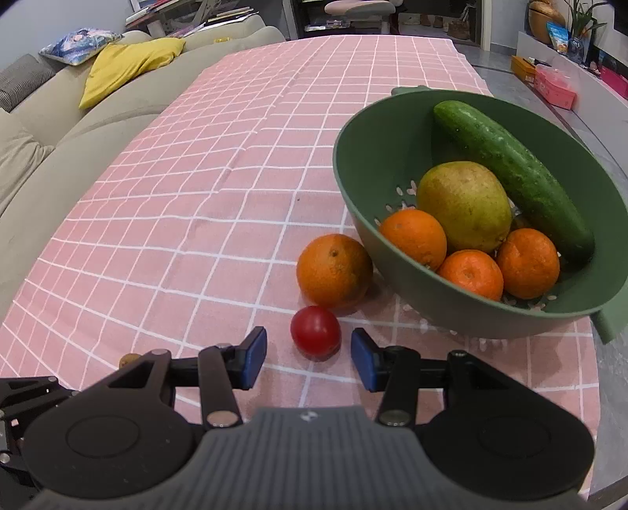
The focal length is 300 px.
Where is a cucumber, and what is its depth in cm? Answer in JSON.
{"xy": [528, 183], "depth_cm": 14.5}
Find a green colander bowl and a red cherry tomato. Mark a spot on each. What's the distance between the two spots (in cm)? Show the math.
Green colander bowl: at (391, 142), depth ≈ 20.1 cm
Red cherry tomato: at (314, 328), depth ≈ 16.2 cm
Gap in the image plane ≈ 13.9 cm
Depth gap = 20.1 - 16.2 = 3.9 cm
Straight-line distance = sqrt(gap in the image plane^2 + depth gap^2) = sqrt(13.9^2 + 3.9^2) = 14.4 cm
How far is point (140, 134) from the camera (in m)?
0.454
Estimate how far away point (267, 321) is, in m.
0.193
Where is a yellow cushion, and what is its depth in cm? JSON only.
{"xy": [118, 64], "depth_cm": 81.7}
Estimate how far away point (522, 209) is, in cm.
15.7
